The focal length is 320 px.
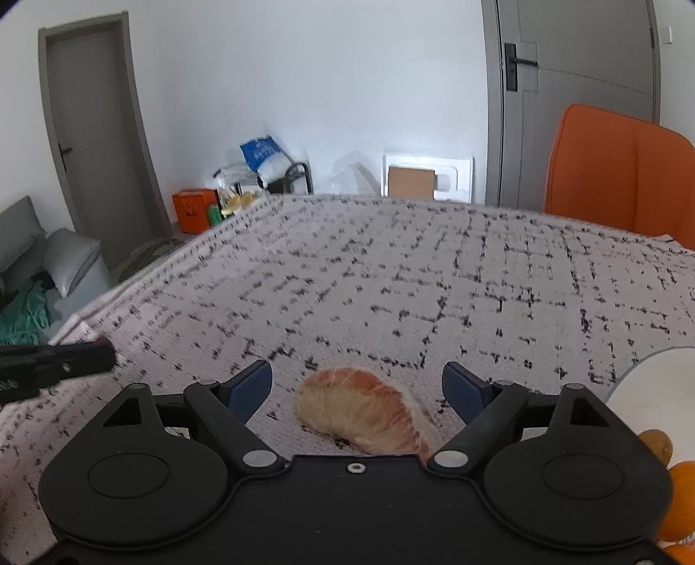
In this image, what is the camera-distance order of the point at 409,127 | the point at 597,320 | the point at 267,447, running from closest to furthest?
the point at 267,447, the point at 597,320, the point at 409,127

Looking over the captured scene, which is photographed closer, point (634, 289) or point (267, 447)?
point (267, 447)

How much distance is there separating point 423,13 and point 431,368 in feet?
5.315

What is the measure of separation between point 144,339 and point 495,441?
0.866 feet

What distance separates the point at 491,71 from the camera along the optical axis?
112.8 cm

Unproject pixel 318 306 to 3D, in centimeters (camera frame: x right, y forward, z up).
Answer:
(-2.2, 24.2, -1.7)

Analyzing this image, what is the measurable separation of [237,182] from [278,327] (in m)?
1.891

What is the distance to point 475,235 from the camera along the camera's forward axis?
0.314 meters

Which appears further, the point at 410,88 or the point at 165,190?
the point at 165,190

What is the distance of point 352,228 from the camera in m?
0.356

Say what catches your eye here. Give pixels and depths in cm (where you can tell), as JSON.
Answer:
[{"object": "peeled pomelo segment", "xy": [365, 417], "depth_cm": 14.8}, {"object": "white plate", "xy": [652, 374]}]

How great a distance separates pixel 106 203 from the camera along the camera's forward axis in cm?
195.4

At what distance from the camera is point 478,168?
4.677 ft

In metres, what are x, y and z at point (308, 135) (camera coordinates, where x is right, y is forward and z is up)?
(-0.227, 1.726, 0.837)

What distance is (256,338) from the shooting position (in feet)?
0.721

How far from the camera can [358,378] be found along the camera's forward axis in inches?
6.42

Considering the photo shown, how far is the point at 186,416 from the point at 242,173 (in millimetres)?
2015

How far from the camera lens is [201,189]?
225.3 cm
